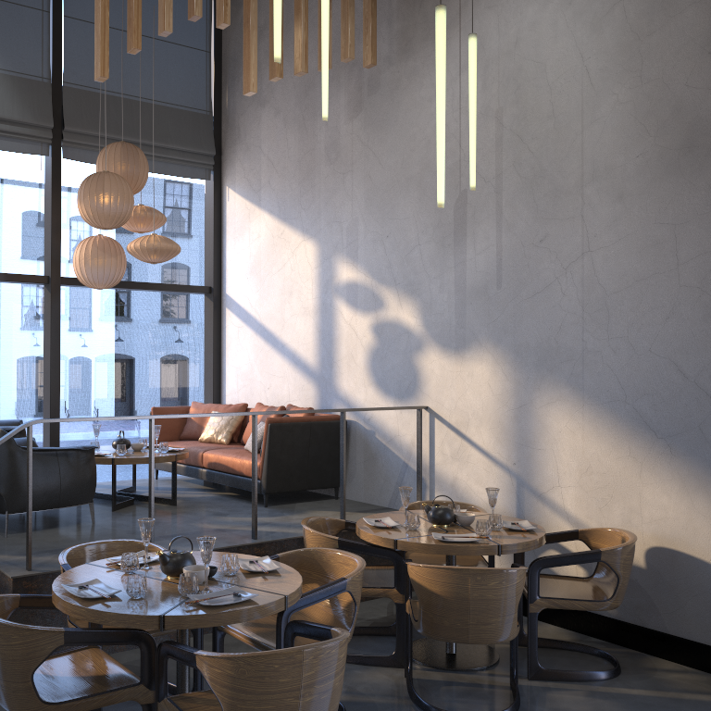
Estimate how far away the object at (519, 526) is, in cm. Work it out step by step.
Edges: (503, 527), (535, 526)
Physical size ~ 18.5 cm
Size in the image = sqrt((535 - 503)**2 + (527 - 526)**2) = 32 px
Focal length ~ 820 px
Depth = focal length * physical size / size in the image = 820 * 18.5 / 32 = 474.1 cm
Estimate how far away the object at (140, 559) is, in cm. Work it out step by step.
Edges: (104, 559), (159, 558)
Physical size ~ 26.0 cm
Size in the image = sqrt((159 - 104)**2 + (559 - 558)**2) = 55 px
Depth = focal length * physical size / size in the image = 820 * 26.0 / 55 = 387.6 cm
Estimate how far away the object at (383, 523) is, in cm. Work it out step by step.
Edges: (366, 523), (398, 522)
Physical size ~ 19.0 cm
Size in the image = sqrt((398 - 366)**2 + (523 - 522)**2) = 32 px
Depth = focal length * physical size / size in the image = 820 * 19.0 / 32 = 486.9 cm
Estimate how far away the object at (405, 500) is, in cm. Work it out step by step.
Edges: (407, 485), (407, 527)
Physical size ~ 24.8 cm
Size in the image = 527 - 485 = 42 px
Depth = focal length * physical size / size in the image = 820 * 24.8 / 42 = 484.2 cm
